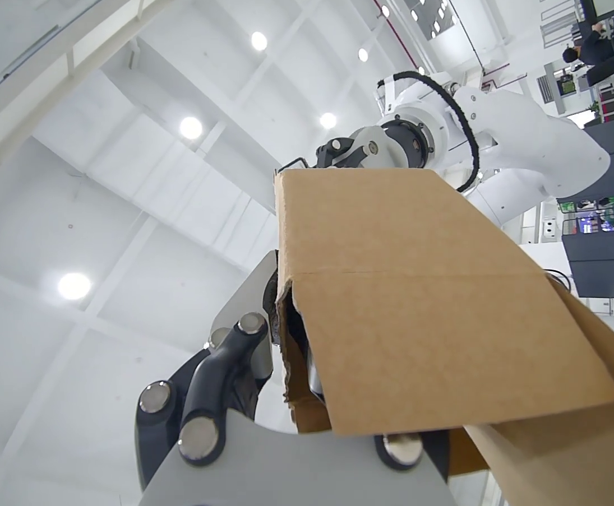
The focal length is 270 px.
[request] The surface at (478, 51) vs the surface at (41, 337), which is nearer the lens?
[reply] The surface at (41, 337).
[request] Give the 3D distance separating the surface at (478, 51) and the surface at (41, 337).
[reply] 923 cm.
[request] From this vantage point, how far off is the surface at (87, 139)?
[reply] 231 cm.
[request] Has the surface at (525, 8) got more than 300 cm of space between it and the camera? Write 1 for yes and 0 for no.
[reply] 1
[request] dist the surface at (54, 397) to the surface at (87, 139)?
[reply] 241 cm.
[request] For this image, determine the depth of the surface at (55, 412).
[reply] 231 cm.
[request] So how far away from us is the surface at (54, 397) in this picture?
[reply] 232 cm.
